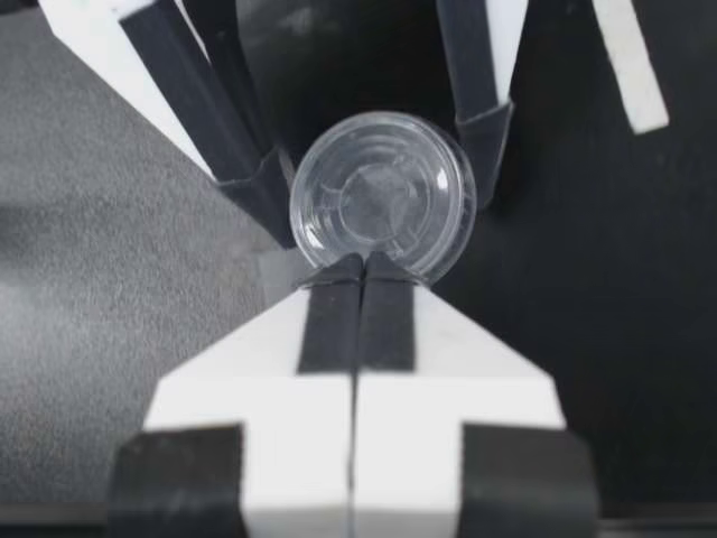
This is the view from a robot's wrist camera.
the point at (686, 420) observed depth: 16.5 cm
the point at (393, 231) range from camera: 14.5 cm
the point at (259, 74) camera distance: 21.9 cm
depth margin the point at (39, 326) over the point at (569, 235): 5.5 cm
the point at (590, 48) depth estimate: 18.4 cm
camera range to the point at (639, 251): 17.4 cm
